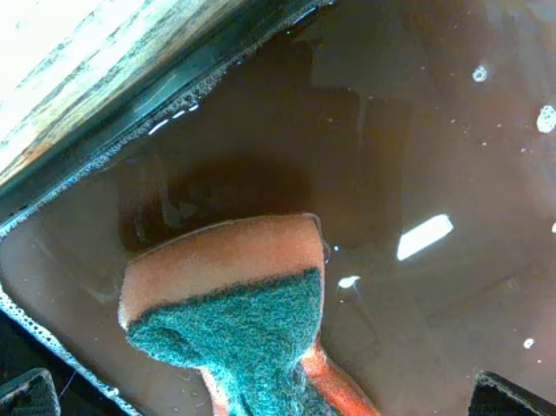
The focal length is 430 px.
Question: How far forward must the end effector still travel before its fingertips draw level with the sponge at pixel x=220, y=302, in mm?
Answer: Approx. 12mm.

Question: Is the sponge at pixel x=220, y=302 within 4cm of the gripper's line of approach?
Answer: Yes.

